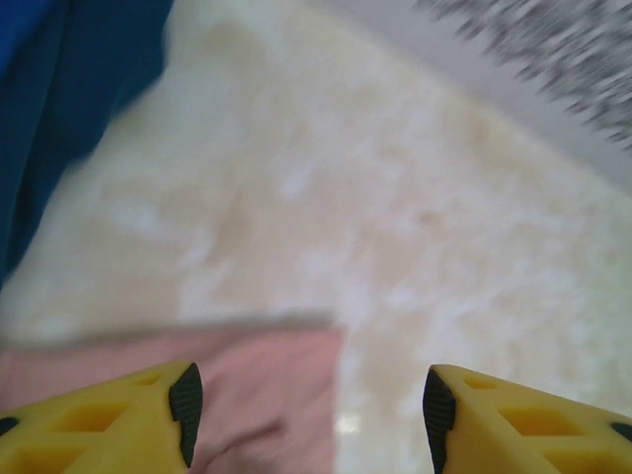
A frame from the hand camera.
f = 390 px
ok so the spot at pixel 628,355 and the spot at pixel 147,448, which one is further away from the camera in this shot The spot at pixel 628,355 sits farther back.
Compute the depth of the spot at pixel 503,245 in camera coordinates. Around 27.9 centimetres.
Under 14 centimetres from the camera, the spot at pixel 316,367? No
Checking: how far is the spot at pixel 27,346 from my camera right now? Maybe 13.7 centimetres.
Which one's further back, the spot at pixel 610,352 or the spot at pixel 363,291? The spot at pixel 610,352 is further away.
